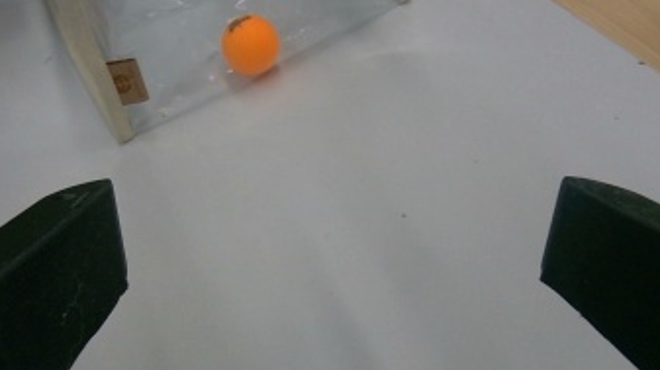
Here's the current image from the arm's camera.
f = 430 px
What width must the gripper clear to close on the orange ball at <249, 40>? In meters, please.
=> For the orange ball at <249, 40>, the width is 0.039 meters.
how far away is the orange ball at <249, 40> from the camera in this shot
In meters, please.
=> The orange ball at <249, 40> lies at roughly 0.285 meters from the camera.
